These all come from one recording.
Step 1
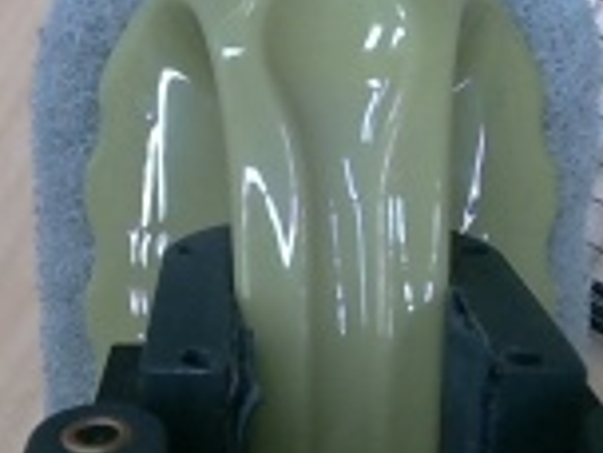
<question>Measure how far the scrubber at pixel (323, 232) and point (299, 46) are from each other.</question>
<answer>0.8 inches</answer>
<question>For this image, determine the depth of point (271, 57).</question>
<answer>3.5 inches</answer>
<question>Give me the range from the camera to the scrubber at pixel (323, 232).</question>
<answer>3.4 inches</answer>
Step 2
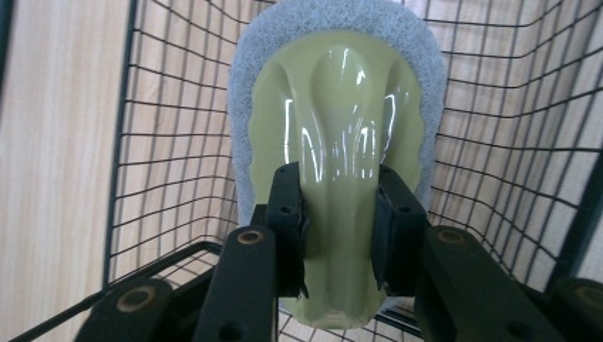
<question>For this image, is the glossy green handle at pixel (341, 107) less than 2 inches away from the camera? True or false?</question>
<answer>false</answer>
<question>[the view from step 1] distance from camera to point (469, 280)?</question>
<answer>3.6 inches</answer>
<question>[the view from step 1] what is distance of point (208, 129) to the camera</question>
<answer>4.1 inches</answer>
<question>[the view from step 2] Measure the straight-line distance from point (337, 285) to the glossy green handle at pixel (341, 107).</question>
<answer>2.0 inches</answer>
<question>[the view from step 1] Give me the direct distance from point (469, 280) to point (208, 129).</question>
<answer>1.4 inches</answer>
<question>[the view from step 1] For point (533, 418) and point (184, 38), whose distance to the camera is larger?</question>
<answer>point (184, 38)</answer>
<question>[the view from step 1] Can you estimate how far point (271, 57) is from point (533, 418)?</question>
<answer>1.7 inches</answer>
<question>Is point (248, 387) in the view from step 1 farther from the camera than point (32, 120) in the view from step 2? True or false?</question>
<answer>false</answer>
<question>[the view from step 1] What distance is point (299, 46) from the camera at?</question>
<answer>3.6 inches</answer>
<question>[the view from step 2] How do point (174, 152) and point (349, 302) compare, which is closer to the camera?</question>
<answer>point (349, 302)</answer>
